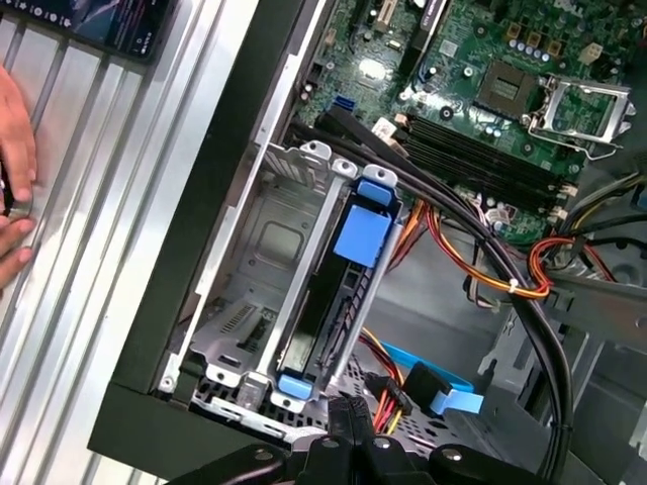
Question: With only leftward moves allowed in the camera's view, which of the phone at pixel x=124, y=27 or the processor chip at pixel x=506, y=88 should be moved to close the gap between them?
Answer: The processor chip

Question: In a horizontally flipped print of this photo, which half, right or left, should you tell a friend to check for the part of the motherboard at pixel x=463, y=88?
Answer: Left

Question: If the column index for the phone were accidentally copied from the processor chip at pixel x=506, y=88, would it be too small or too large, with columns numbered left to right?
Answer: Too large

